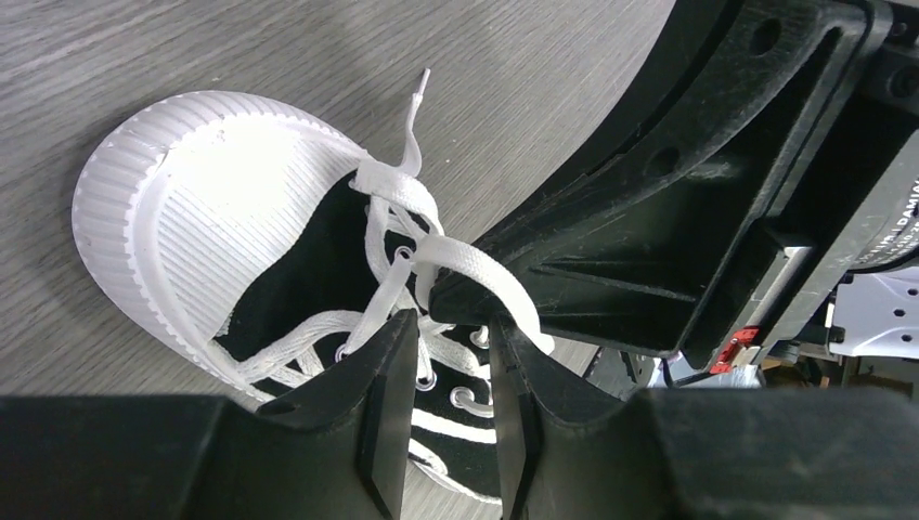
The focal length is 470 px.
Q1. The sneaker seen at (262, 241) is on the left or the right of the end effector?
A1. left

Q2. Which way, and how far, should the hand shift sideways to be centered on the white ribbed sole seen at (136, 228)? (Unit: inches)
A2. left: 3.0

Q3. What's the approach-axis offset to the sneaker seen at (262, 241) from the fingertips? (Unit: inches) Leave out the unit.
A3. 0.4

